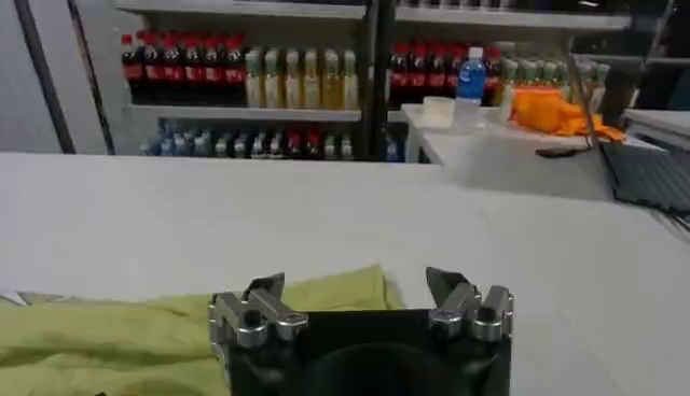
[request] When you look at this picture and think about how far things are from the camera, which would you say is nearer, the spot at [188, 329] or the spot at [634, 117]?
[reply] The spot at [188, 329].
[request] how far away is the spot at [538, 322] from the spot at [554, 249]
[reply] 15.1 centimeters.
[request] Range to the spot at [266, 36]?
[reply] 153.0 centimeters.
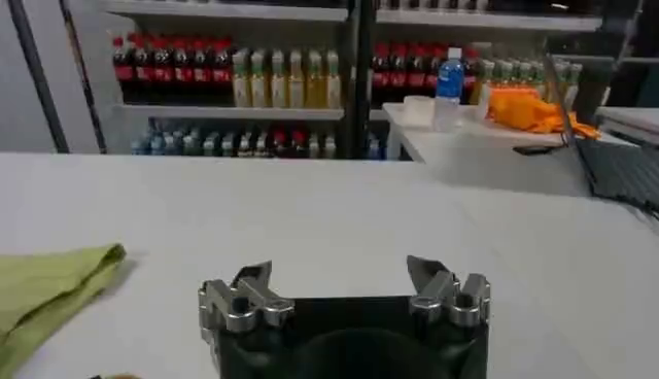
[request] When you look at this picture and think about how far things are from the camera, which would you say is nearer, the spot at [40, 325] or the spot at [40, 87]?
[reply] The spot at [40, 325].
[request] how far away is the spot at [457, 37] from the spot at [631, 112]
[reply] 73.3 centimeters.
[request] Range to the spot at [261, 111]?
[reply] 132.3 centimeters.
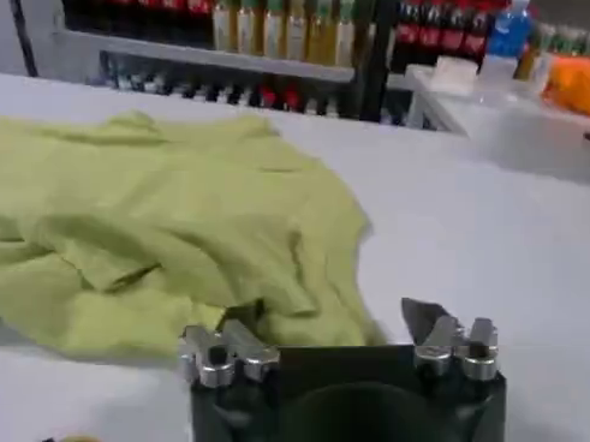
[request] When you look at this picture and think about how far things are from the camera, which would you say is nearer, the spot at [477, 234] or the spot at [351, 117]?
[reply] The spot at [477, 234].
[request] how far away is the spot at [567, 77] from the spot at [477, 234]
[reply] 71.0 centimeters.
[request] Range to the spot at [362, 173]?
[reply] 42.2 centimeters.
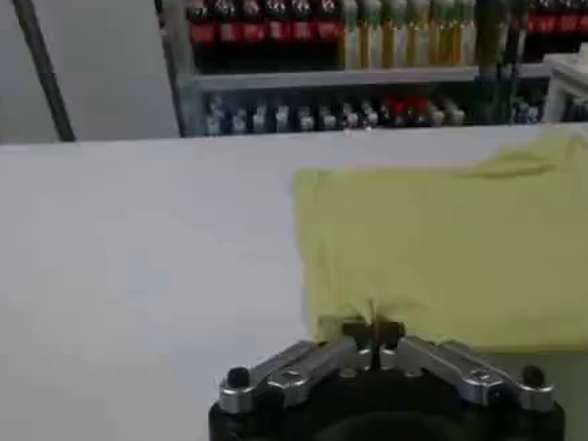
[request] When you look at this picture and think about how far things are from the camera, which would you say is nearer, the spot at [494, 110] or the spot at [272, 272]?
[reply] The spot at [272, 272].
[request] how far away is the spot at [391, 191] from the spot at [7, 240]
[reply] 41.2 centimeters.
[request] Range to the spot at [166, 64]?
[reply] 124.8 centimeters.
